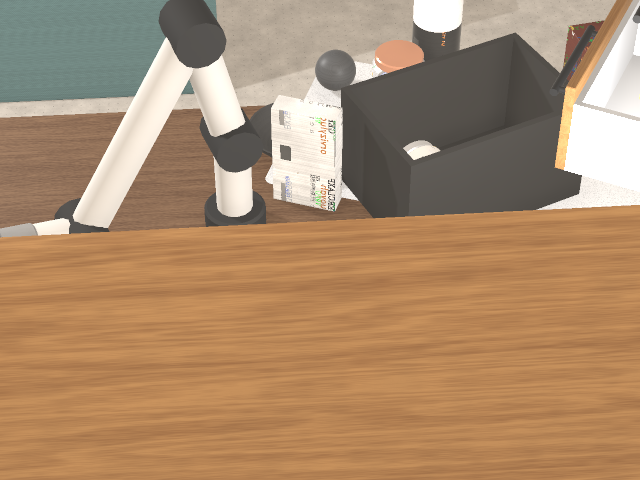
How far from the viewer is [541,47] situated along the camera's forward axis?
13.041ft

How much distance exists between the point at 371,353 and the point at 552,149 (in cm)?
61.7

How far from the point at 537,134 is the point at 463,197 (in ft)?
0.448

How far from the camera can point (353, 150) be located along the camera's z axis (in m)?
2.134

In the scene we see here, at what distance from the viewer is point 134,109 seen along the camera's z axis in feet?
6.349

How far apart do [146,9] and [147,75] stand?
176.3cm

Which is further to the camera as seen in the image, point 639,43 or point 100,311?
point 639,43

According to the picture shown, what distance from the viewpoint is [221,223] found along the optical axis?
2091mm

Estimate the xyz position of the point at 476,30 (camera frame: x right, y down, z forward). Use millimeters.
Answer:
(434, -581, 4035)

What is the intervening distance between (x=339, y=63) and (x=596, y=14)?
194.4 centimetres

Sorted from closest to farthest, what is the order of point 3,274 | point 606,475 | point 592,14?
point 3,274 → point 606,475 → point 592,14

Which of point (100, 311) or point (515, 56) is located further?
point (515, 56)

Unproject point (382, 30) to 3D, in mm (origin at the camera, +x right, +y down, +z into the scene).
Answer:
(173, -581, 4036)

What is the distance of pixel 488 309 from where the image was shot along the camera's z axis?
1.570 m

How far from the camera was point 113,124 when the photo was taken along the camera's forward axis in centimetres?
231.4

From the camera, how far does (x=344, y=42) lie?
13.104 feet

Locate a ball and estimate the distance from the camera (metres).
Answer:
[335, 70], 2.330 metres

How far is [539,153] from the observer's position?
2.084 m
